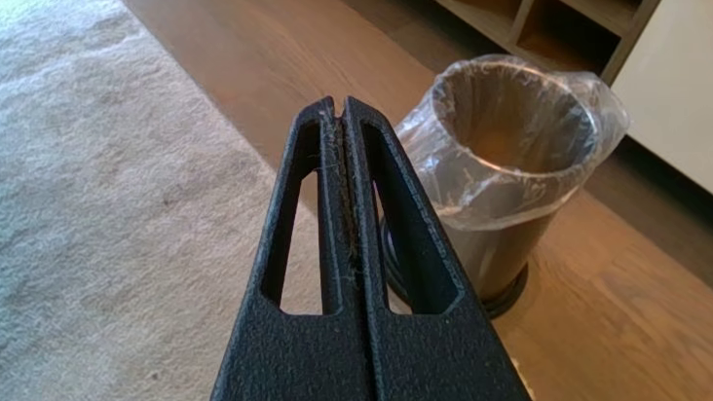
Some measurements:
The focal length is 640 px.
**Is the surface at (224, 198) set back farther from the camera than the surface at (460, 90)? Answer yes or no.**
Yes.

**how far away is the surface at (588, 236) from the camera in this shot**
Looking through the camera, the surface at (588, 236) is about 108.9 cm away.

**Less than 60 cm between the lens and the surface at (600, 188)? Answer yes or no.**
No.

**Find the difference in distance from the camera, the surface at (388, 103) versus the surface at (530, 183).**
Behind the surface at (530, 183), at a greater camera distance, sits the surface at (388, 103), by 52.2 cm.

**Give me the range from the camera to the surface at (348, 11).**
The surface at (348, 11) sits 141.8 cm from the camera.

